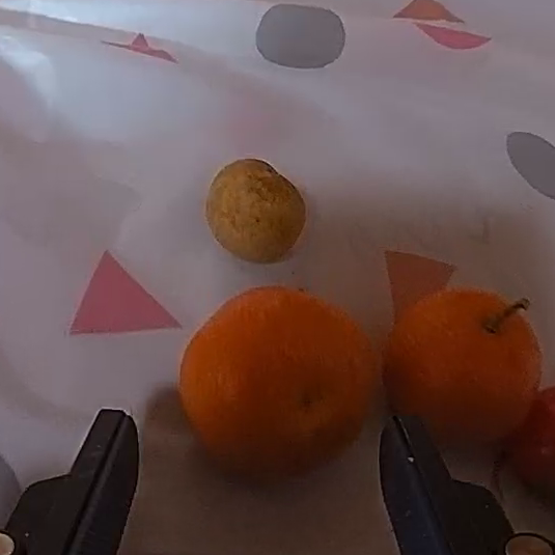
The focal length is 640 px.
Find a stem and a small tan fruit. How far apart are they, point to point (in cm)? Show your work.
Stem: pixel (508, 311), depth ≈ 13.9 cm
Small tan fruit: pixel (254, 210), depth ≈ 15.9 cm
Offset across the image ≈ 6.3 cm
Depth offset = 15.9 - 13.9 = 2.0 cm
Total distance = √(offset across the image² + depth offset²) = √(6.3² + 2.0²) = 6.6 cm
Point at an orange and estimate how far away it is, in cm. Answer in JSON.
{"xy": [278, 381], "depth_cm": 12.0}
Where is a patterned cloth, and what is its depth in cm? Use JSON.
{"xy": [470, 116], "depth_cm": 22.2}
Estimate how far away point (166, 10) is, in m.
0.211
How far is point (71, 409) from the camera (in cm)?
13.6
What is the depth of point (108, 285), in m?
0.158
